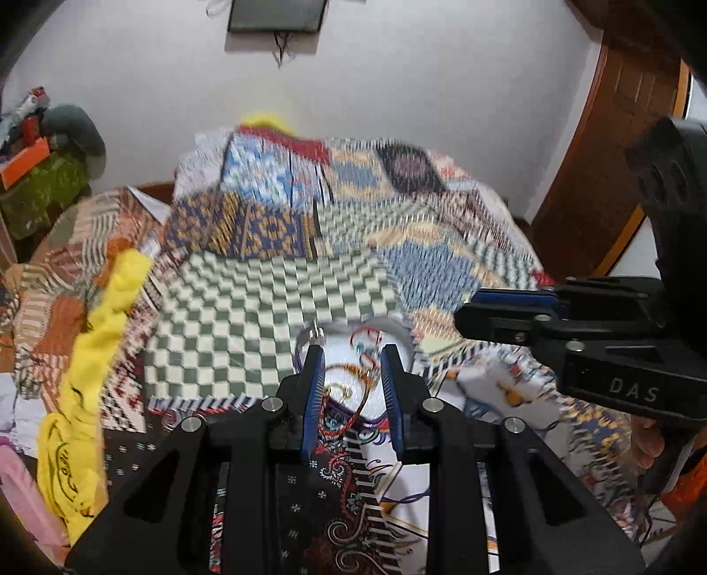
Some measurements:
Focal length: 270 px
The white round plate at column 345, row 343 and point column 311, row 82: which is further from the camera?
=> point column 311, row 82
Point column 282, row 285 and point column 319, row 213: which is further from the camera?
=> point column 319, row 213
Point column 549, row 180 and point column 281, row 256: which is further from the camera?
=> point column 549, row 180
